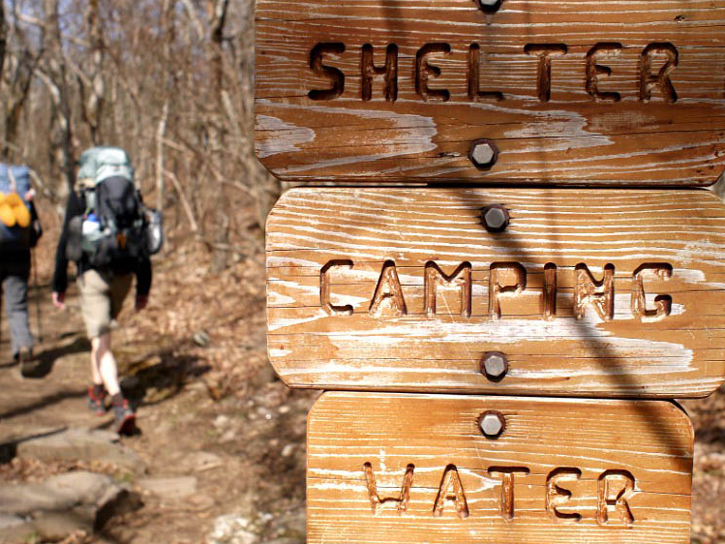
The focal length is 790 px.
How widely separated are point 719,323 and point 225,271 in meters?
11.5

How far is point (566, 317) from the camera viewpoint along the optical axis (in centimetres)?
149

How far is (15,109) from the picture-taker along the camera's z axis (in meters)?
13.5

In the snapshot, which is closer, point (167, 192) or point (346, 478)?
point (346, 478)

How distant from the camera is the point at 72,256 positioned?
5942mm

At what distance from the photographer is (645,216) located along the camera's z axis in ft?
4.87

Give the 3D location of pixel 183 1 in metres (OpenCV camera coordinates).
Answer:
(-3.27, -4.94, 14.38)

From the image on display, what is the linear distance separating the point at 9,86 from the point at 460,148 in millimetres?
16042

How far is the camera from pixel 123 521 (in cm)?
492

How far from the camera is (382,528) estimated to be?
60.0 inches

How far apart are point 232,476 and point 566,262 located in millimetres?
4646

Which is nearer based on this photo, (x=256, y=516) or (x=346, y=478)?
(x=346, y=478)

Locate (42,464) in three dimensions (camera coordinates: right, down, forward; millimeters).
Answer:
(-2310, 1386, 5566)

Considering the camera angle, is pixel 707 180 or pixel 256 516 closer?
pixel 707 180

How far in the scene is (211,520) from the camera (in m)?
4.96

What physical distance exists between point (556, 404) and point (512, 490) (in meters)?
0.18

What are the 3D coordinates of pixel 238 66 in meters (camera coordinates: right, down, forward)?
(-1.46, -2.41, 9.27)

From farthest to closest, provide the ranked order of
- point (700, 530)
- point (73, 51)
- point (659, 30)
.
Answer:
point (73, 51) → point (700, 530) → point (659, 30)

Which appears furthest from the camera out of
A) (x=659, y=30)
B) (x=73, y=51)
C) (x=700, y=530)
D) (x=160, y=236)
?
(x=73, y=51)

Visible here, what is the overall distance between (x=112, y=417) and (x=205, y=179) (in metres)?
8.23

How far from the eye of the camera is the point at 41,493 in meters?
4.94

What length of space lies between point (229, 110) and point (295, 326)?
7.64 metres

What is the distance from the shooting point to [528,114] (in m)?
1.49
